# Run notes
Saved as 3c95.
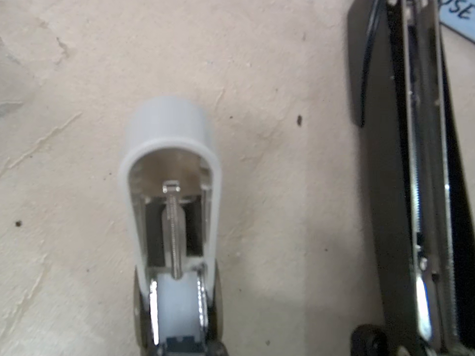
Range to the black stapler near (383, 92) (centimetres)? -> 13.5 centimetres
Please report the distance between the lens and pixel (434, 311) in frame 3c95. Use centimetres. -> 11.0 centimetres
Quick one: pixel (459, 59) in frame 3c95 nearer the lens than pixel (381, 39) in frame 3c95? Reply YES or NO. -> NO
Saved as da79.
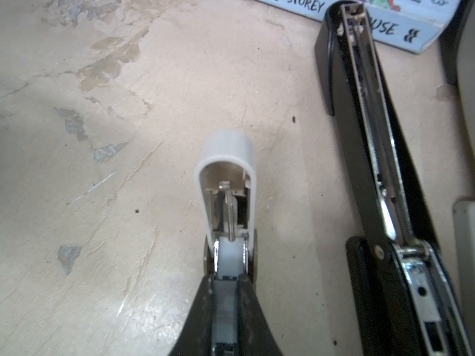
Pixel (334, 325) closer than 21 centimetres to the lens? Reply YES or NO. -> YES
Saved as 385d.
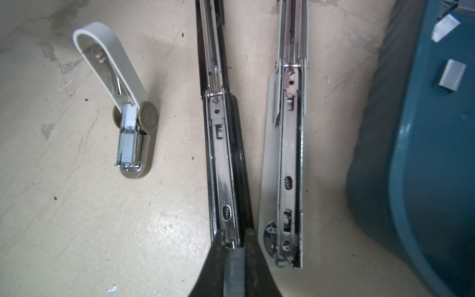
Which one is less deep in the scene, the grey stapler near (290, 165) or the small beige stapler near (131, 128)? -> The grey stapler
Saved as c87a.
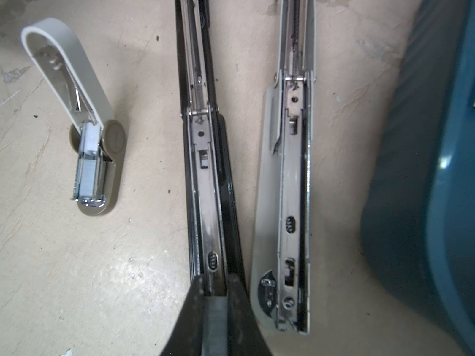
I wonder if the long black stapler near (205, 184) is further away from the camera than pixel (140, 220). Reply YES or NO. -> NO
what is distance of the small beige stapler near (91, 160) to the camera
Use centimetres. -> 12.8 centimetres
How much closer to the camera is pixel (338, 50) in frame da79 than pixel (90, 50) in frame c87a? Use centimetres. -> 4.0 centimetres
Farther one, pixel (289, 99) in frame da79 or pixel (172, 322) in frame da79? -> Pixel (289, 99) in frame da79
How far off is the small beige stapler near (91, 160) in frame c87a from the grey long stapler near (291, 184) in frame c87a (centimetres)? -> 13.3 centimetres
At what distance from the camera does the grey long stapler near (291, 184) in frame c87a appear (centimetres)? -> 11.9 centimetres
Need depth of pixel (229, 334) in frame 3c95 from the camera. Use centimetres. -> 12.2 centimetres
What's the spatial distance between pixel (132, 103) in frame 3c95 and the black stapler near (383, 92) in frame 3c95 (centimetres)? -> 10.0 centimetres
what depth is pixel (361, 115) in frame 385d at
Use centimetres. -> 14.3 centimetres
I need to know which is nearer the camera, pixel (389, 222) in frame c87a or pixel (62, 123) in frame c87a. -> Pixel (389, 222) in frame c87a
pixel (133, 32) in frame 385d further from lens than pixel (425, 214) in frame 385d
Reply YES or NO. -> YES
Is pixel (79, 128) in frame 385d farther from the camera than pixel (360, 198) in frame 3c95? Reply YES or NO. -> YES
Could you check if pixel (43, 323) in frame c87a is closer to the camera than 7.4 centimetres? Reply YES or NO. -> NO
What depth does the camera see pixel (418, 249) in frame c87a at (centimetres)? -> 8.0 centimetres
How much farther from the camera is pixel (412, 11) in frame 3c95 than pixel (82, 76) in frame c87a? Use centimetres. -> 3.0 centimetres
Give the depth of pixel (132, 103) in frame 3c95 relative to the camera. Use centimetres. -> 14.0 centimetres
